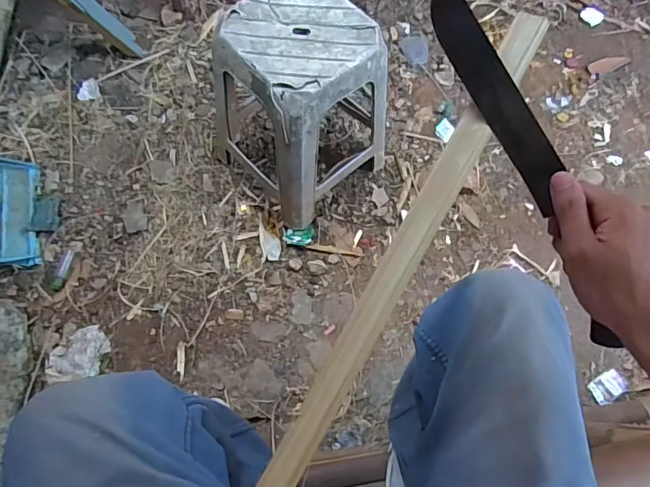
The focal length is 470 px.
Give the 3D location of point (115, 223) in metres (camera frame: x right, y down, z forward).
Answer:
(-0.556, -0.052, 1.289)

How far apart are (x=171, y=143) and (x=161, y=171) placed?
0.097 metres

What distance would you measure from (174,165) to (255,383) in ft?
2.110

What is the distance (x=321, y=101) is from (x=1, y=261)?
0.908m

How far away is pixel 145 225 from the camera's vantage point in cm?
127.3

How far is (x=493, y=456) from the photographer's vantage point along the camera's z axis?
0.401m

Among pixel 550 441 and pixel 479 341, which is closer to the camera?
pixel 550 441

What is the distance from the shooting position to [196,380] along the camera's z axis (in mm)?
1125

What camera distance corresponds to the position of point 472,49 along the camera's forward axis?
1.052ft

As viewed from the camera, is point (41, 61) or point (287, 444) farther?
point (41, 61)

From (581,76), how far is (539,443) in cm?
147.0

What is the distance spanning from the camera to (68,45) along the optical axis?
1513 millimetres

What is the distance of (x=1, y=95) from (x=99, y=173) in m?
0.395

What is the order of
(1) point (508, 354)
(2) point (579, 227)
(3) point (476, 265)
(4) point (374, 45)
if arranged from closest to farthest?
(2) point (579, 227) < (1) point (508, 354) < (4) point (374, 45) < (3) point (476, 265)

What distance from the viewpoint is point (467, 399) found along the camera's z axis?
44.0 cm

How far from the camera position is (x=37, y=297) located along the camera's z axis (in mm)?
1213

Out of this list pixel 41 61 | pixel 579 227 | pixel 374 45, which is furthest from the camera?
pixel 41 61

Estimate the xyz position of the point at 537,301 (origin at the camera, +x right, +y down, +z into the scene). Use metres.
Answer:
(0.224, 0.061, 0.478)

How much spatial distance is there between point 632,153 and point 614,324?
54.41 inches

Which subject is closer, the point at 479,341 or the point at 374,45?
the point at 479,341

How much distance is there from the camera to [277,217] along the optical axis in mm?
1282

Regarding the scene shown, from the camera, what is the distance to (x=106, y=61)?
151.6cm

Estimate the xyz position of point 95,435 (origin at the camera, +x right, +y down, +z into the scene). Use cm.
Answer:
(-19.3, 16.3, 40.9)
